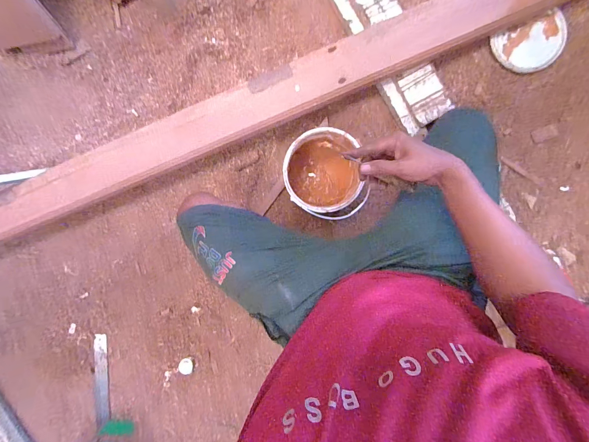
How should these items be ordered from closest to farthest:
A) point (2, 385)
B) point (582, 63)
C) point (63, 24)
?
point (582, 63) → point (63, 24) → point (2, 385)

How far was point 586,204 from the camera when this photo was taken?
821 mm

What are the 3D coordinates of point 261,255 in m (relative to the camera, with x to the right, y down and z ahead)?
(-0.063, 0.066, 0.587)

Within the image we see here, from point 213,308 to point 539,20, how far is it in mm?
1174

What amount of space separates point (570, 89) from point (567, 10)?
19.5cm

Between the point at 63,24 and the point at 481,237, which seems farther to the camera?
the point at 63,24

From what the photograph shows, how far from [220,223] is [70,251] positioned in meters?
0.667

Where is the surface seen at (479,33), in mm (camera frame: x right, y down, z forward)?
(463, -470, 765)

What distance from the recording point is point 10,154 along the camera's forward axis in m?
0.974

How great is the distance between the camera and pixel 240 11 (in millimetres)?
869

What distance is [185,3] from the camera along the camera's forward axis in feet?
2.833

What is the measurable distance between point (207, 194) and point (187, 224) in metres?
0.076

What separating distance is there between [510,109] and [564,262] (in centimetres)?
43.8

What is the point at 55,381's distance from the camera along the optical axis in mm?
1006

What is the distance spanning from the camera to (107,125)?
36.36 inches

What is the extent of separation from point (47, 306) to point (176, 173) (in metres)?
0.610

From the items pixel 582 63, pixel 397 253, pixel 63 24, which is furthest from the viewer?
pixel 63 24

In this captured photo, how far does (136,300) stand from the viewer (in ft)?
3.075

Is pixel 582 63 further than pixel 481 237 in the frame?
Yes

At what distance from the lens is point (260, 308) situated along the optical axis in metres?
0.588

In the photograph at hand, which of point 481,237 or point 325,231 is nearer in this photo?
point 481,237

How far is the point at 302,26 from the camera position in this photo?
2.800 feet

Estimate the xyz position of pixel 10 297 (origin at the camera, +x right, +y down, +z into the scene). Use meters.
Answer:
(-0.932, 0.250, 1.002)
